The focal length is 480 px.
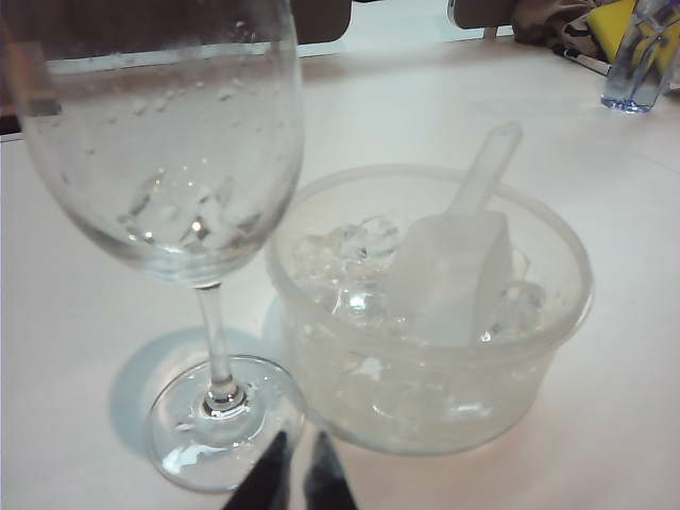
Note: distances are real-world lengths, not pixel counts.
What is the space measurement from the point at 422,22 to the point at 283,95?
91.6cm

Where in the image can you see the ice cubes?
(352, 255)

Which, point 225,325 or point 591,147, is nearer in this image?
point 225,325

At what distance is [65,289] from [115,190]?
205 mm

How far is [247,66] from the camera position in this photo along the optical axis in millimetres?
133

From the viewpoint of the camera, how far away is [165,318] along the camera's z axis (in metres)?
0.286

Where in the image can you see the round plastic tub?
(554, 320)

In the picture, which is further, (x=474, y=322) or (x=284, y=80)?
(x=474, y=322)

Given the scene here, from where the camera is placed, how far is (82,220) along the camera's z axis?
0.136m

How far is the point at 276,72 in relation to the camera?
13.7 cm

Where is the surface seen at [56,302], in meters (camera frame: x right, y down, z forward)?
(-0.176, 0.028, 0.293)

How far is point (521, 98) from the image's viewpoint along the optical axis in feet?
2.047

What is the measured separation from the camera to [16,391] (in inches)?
9.51

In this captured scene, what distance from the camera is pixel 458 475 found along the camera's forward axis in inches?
8.56

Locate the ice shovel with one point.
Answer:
(455, 268)

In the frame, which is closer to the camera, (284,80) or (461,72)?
(284,80)

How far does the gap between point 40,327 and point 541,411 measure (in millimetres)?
277

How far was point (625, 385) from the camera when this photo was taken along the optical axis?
262mm

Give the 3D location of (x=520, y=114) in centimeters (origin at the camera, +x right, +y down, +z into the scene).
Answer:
(20.5, -17.1, 58.1)

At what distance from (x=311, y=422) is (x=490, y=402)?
92 millimetres
